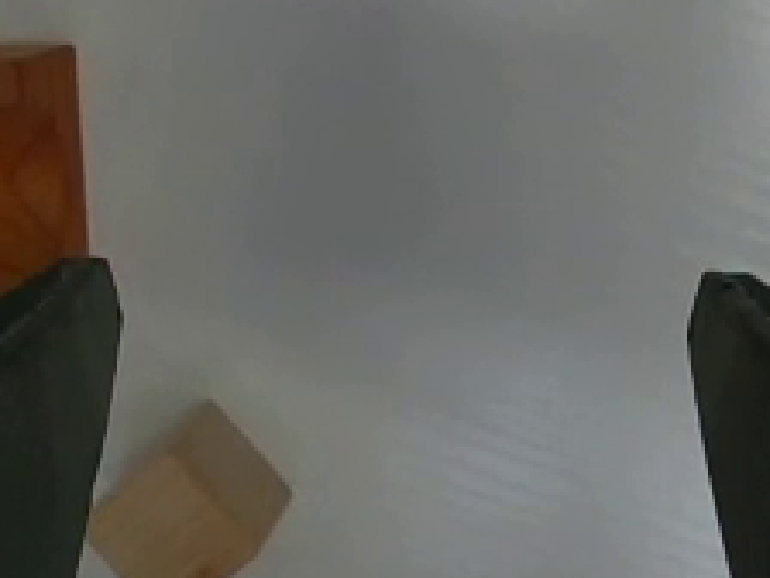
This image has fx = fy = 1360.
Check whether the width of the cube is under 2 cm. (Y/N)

N

